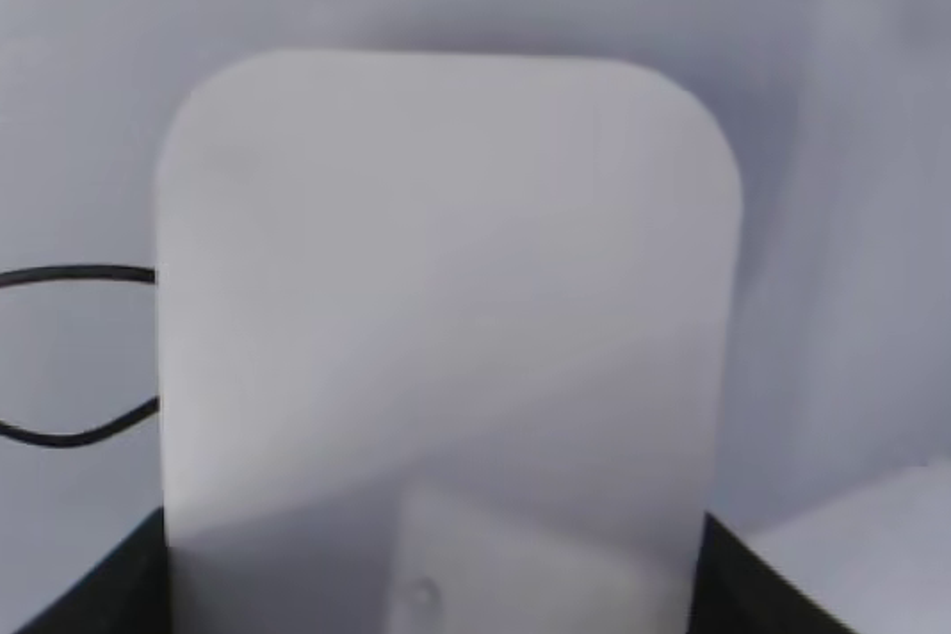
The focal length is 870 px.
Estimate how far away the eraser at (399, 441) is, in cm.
9.6
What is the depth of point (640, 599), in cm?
10.1
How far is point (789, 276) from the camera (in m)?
0.15
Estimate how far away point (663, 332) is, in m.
0.09
